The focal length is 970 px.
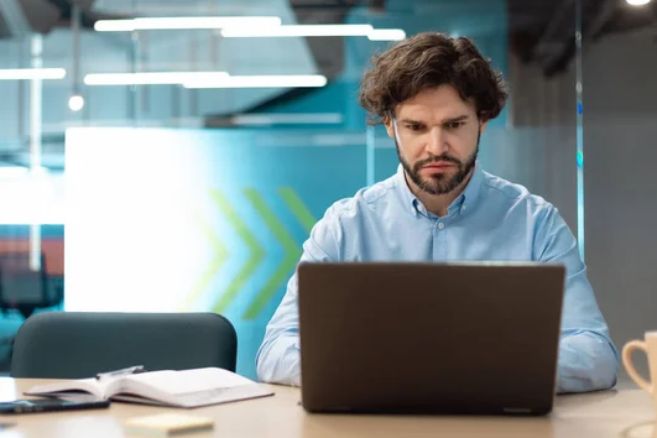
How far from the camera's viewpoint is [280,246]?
5.04 meters

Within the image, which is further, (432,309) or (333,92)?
(333,92)

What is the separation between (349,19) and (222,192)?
115 cm

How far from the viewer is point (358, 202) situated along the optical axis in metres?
2.50

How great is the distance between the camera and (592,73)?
5109mm

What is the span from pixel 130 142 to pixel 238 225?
0.72 metres

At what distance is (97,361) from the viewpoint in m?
2.18

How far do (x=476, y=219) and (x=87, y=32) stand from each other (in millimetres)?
3437

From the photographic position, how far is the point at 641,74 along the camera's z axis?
510 cm

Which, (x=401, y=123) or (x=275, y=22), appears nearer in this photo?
(x=401, y=123)

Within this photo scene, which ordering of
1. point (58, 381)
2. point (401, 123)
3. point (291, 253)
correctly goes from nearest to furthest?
point (58, 381), point (401, 123), point (291, 253)

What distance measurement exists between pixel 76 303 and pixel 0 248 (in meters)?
0.53

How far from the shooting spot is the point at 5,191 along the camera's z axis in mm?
5158

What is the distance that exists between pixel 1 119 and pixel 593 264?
323cm

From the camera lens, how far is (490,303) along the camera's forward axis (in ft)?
4.39

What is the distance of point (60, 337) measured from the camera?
220cm

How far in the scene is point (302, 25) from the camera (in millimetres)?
5200

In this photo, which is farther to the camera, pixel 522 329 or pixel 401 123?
pixel 401 123

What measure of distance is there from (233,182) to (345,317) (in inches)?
149

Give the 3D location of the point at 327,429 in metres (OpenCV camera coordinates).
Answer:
(0.00, 0.29, 1.33)

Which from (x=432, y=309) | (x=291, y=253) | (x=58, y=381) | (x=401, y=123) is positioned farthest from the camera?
(x=291, y=253)

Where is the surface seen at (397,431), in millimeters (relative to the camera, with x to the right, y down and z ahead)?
(94, 288, 1315)

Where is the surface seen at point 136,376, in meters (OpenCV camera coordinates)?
(-0.32, 0.27, 1.63)
